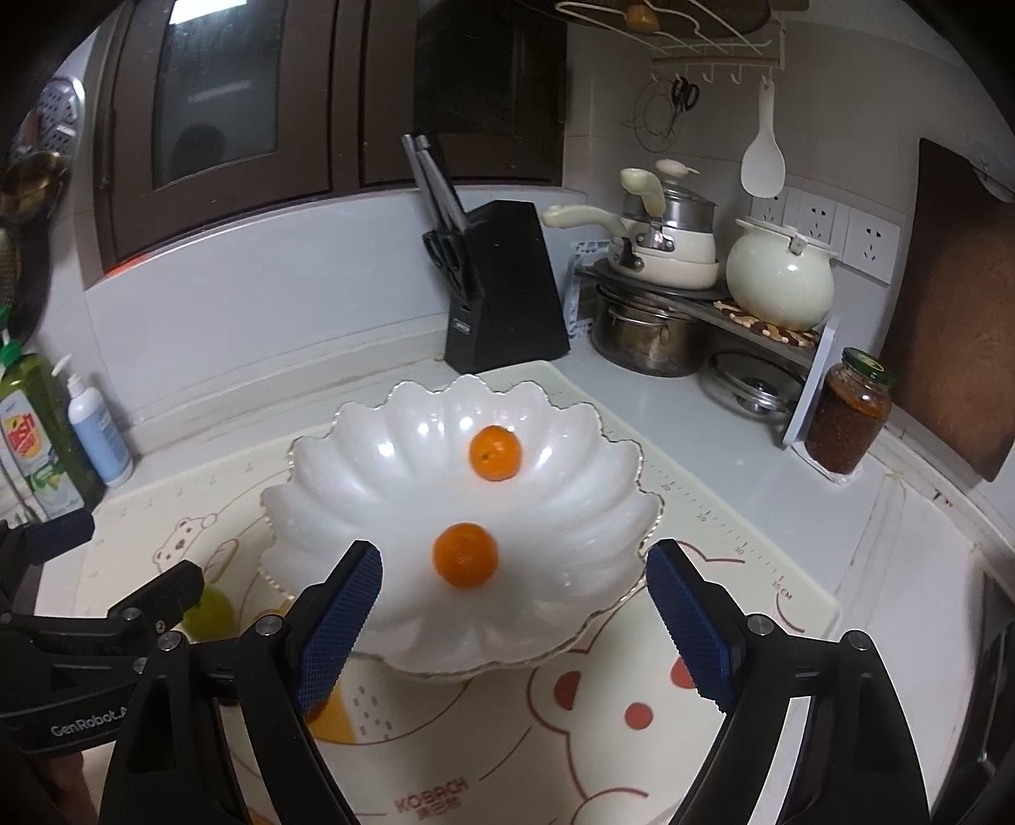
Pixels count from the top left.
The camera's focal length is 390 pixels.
Question: If the image were flipped top to bottom before planning, on which side, left or right, would the jar located at 844,416 appear?
Answer: right

Question: If a robot sorting these two by position mixed up its rule and ordered them left-to-right instead of right-to-left, which comes first, the jar located at 844,416 or the black knife block located at 509,322?
Answer: the black knife block

